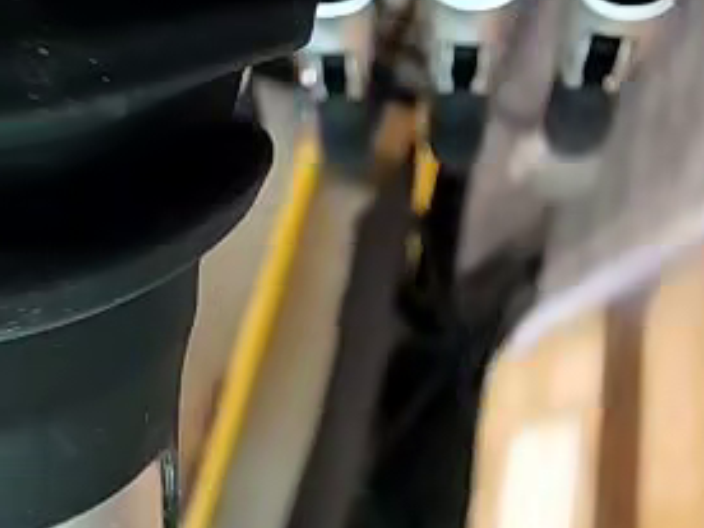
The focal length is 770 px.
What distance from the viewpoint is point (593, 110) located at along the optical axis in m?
0.15

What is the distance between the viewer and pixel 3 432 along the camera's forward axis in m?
0.07

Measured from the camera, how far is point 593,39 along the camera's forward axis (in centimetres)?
14.0

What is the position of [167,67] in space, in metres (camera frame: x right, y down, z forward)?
(-0.013, -0.013, 0.052)

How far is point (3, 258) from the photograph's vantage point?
0.05 m

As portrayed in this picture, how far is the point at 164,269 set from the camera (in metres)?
0.06

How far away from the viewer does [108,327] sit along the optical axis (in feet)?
0.21

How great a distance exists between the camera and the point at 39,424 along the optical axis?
0.07m

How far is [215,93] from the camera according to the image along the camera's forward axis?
0.07 m

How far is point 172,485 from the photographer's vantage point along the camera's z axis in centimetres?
8.6
